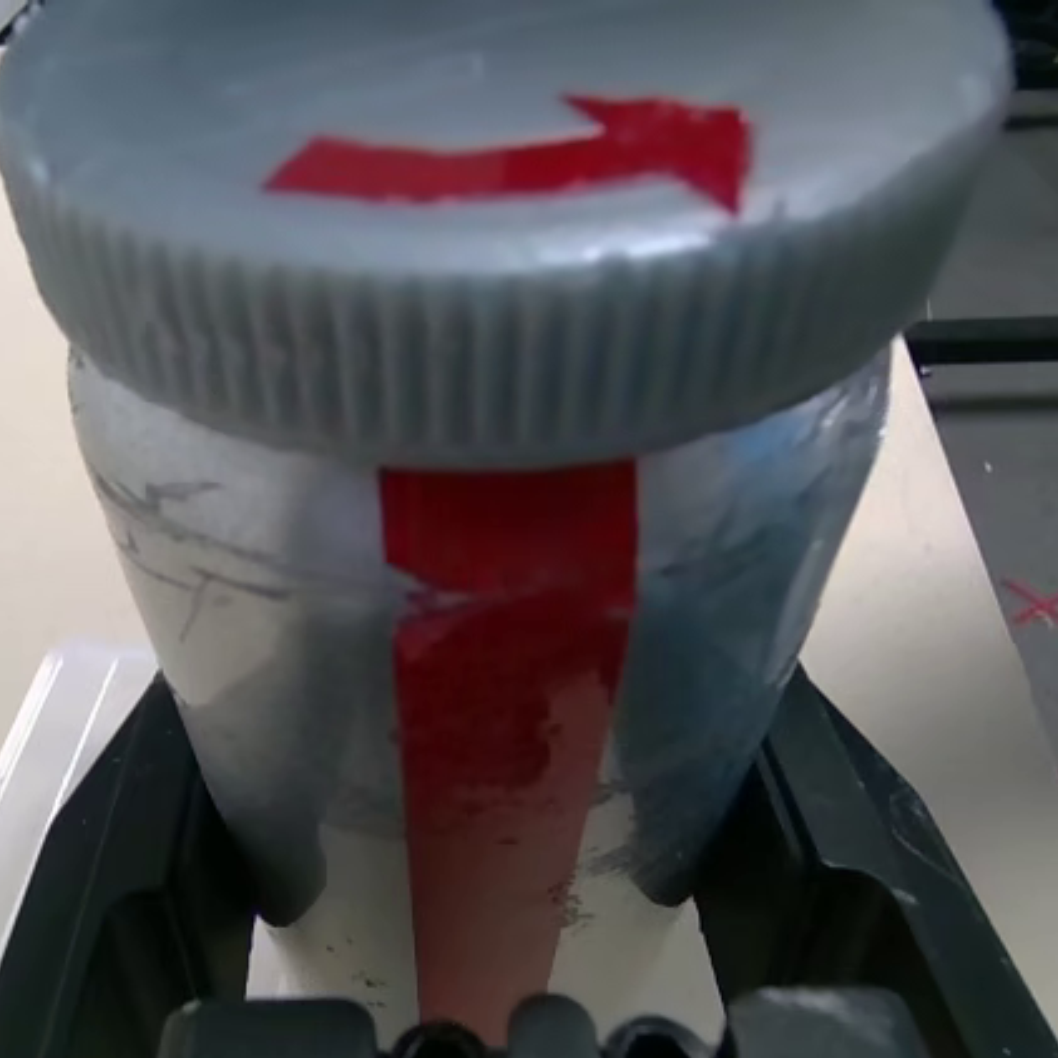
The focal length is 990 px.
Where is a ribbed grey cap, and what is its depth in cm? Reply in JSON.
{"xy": [390, 232], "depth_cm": 4.4}
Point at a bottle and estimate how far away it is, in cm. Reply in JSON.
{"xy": [478, 315], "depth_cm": 4.4}
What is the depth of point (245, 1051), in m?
0.062
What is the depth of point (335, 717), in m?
0.065
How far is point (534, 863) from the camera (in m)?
0.076
